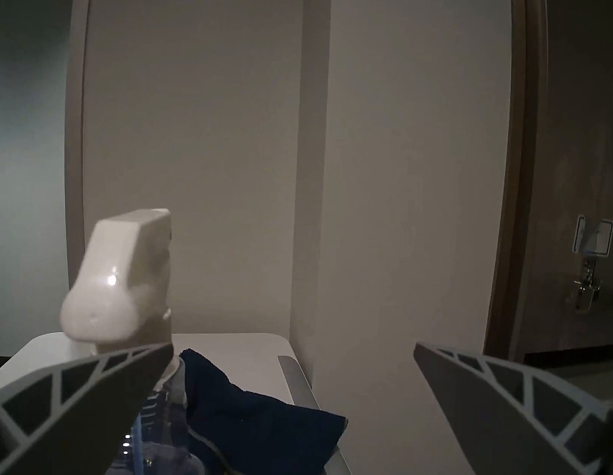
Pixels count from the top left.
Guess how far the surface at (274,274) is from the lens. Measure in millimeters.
767 mm
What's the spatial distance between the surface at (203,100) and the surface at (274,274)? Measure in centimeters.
38.1 cm
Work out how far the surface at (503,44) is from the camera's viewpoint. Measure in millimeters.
521 mm
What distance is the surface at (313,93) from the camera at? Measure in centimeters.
57.9 cm
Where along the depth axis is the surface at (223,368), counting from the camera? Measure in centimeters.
56.6 cm
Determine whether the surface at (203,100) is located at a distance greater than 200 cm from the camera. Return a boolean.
false
